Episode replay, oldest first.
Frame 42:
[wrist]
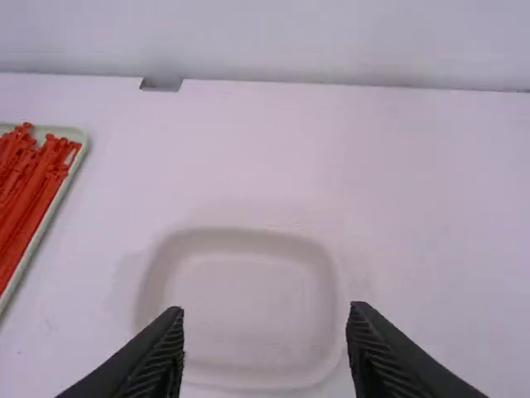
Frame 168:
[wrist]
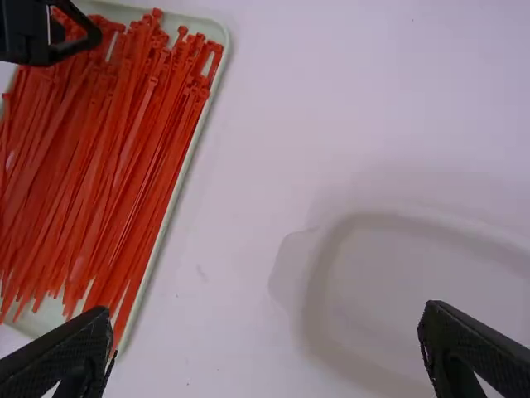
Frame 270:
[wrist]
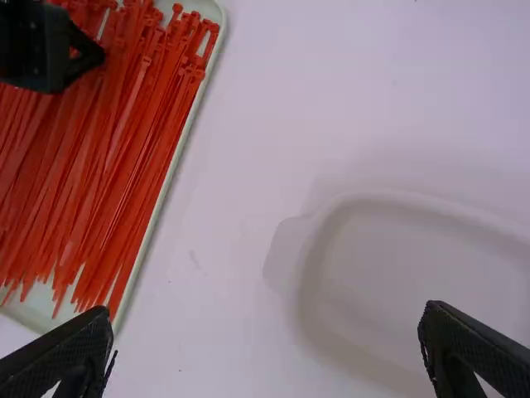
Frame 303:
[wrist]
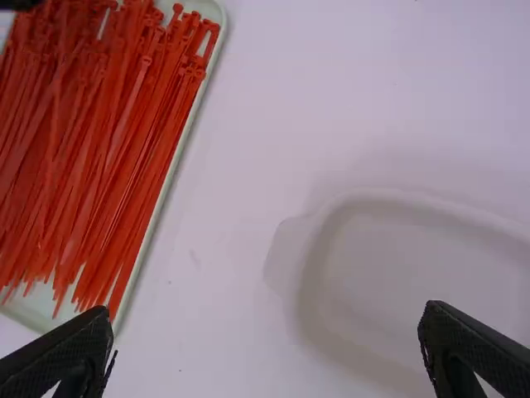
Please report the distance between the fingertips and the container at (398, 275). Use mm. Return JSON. {"value_mm": 205}
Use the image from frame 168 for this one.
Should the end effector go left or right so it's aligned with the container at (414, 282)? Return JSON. {"value": "right"}
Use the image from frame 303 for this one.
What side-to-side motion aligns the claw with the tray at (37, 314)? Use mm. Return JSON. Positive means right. {"right_mm": -239}
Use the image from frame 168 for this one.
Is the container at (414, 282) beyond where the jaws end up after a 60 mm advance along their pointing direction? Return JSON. {"value": true}
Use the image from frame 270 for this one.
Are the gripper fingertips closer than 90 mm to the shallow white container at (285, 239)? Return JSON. {"value": false}
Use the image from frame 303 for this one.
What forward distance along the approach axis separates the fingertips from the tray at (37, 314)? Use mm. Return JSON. {"value_mm": 179}
